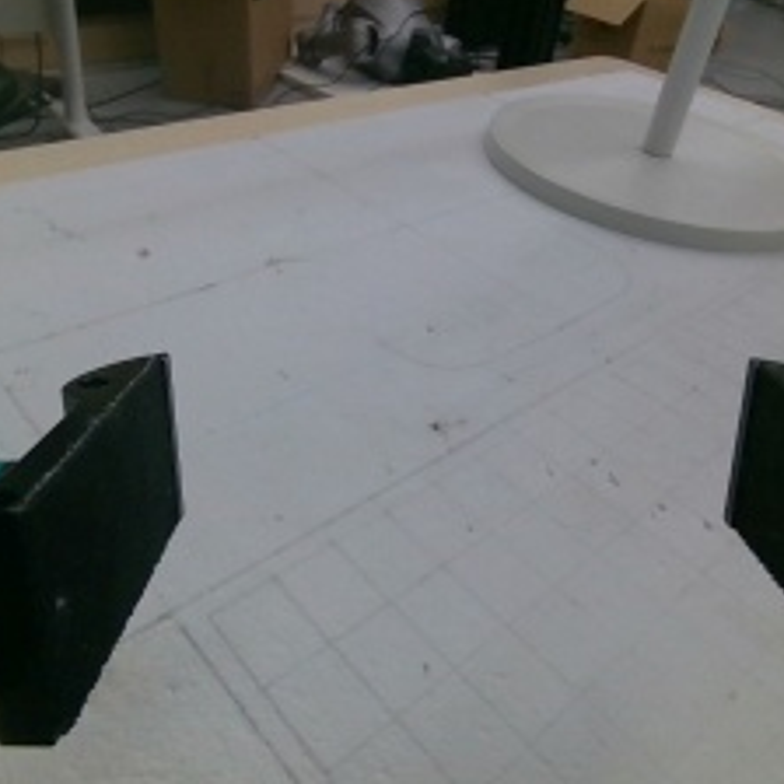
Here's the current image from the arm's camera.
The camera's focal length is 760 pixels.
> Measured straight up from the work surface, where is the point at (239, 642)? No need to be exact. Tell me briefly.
Its height is 0 cm.
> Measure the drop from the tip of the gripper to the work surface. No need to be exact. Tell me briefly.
The drop is 9 cm.
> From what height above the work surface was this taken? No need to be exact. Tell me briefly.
The camera is at 16 cm.
